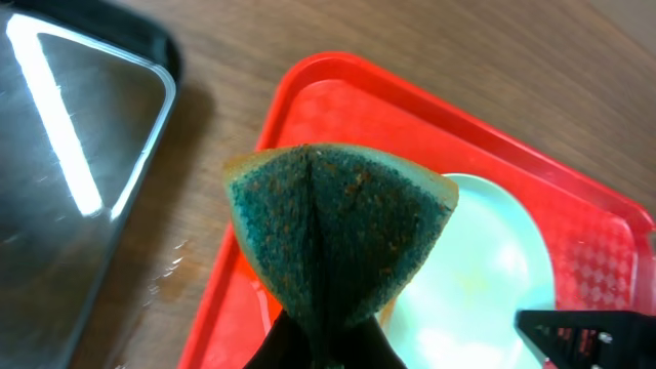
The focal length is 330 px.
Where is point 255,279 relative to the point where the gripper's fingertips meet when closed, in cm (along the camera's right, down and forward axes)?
(-4.5, 2.6, 11.6)

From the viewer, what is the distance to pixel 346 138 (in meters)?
0.241

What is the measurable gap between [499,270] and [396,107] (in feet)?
0.524

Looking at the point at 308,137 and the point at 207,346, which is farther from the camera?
the point at 308,137

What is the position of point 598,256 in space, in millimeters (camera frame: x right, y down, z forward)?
(264, 70, 323)

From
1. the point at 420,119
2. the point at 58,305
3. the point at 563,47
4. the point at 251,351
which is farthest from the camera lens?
the point at 563,47

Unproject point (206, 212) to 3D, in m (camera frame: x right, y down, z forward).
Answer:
(-0.076, 0.017, 0.207)

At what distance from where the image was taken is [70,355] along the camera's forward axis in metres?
0.175

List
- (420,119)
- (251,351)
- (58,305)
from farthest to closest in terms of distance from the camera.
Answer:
1. (420,119)
2. (251,351)
3. (58,305)

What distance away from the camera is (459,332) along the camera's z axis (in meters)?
0.258

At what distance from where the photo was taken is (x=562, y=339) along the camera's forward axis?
23.5 centimetres

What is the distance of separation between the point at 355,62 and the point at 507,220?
0.596 ft

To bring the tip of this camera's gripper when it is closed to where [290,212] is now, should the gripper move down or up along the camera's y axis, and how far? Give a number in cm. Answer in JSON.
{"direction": "up", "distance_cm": 2.8}

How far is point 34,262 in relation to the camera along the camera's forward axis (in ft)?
0.566

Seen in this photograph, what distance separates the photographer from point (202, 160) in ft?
0.684

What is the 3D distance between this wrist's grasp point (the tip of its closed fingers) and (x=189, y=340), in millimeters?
133

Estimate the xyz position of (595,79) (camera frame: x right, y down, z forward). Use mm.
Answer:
(282, -112, 348)

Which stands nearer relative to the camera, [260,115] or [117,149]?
[117,149]

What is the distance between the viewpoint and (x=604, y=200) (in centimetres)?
32.2

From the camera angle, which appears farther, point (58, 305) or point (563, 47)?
point (563, 47)

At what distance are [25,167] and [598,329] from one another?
0.354 meters

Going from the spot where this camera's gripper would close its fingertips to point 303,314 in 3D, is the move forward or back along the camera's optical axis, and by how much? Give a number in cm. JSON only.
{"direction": "back", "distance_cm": 2.6}

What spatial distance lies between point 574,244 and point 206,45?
359mm

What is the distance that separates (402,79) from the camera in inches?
10.43

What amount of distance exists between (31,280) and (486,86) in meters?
0.348

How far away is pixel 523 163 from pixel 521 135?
0.029 metres

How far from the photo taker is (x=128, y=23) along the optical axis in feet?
0.562
